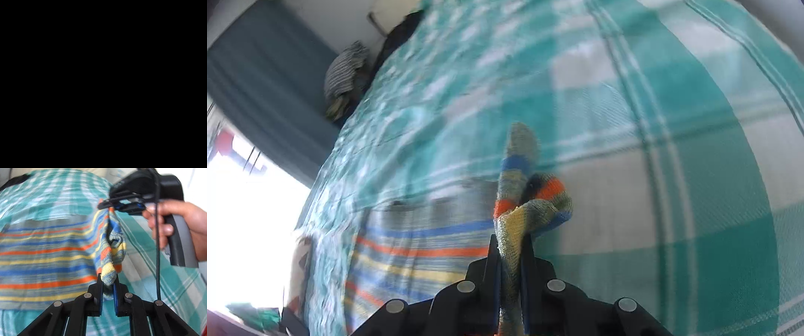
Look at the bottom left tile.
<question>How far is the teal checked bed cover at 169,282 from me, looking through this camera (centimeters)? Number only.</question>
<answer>20.7</answer>
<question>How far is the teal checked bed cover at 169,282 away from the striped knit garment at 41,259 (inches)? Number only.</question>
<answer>12.0</answer>
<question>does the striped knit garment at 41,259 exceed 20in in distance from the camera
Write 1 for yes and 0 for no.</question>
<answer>0</answer>
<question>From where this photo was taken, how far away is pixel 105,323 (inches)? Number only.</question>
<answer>4.8</answer>
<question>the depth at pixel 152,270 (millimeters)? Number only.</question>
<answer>227</answer>
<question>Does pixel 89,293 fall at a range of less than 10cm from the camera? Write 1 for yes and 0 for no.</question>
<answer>1</answer>
